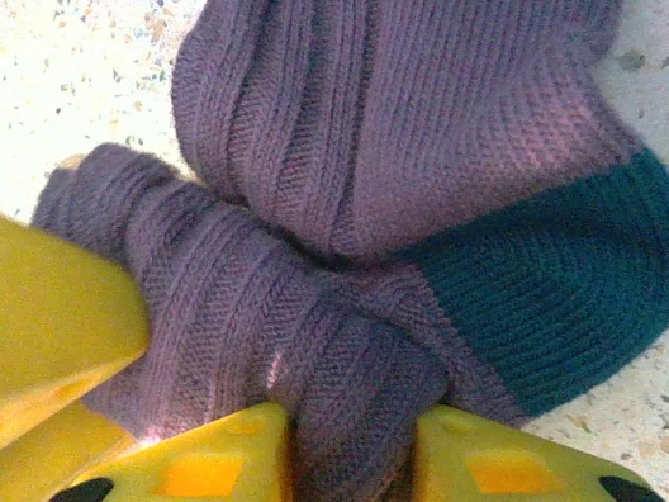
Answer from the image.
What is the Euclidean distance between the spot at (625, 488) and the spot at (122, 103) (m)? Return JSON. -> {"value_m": 0.139}
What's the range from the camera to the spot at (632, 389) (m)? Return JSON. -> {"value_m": 0.086}
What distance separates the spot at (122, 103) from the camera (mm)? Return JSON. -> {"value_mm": 136}
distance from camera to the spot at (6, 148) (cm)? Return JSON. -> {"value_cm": 16.1}
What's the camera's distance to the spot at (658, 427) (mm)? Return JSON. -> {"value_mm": 85}
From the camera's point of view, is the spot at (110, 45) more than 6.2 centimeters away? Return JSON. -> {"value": true}
